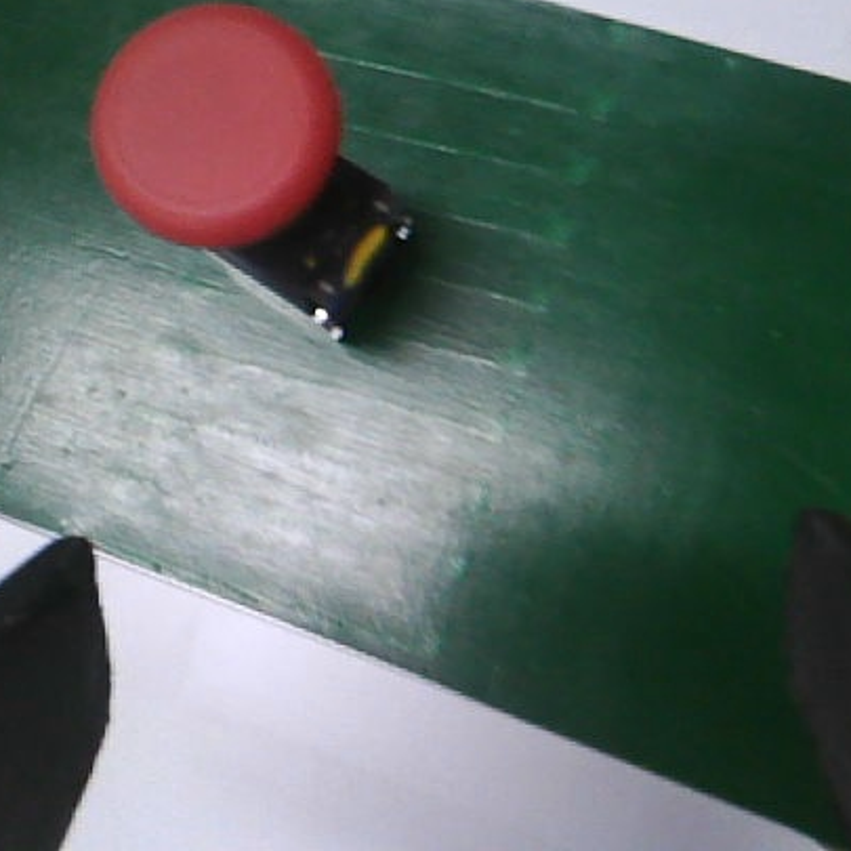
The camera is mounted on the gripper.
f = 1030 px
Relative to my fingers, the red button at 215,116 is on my left.
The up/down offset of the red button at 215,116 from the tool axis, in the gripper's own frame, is 4.7 centimeters up.
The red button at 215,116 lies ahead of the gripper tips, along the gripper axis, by 4.7 centimeters.
